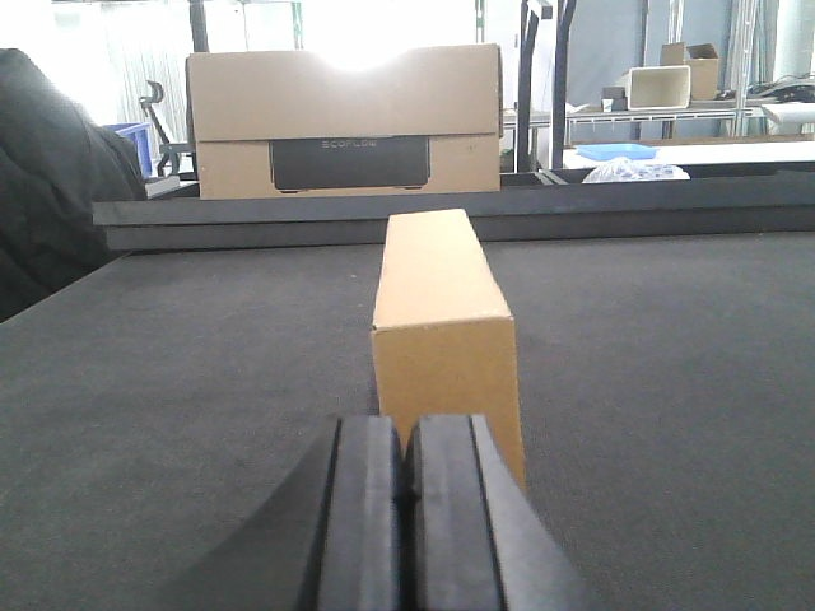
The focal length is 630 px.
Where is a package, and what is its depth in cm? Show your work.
Location: (441, 339)
Edges: (374, 356), (516, 346)
Size in the image = sqrt((516 - 374)**2 + (356 - 346)**2) = 142 px
Real size ~ 5.5 cm
Distance from the camera = focal length * real size / size in the image = 630 * 5.5 / 142 = 24.4 cm
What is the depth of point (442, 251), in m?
0.334
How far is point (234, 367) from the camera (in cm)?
56.9
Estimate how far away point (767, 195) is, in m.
0.941
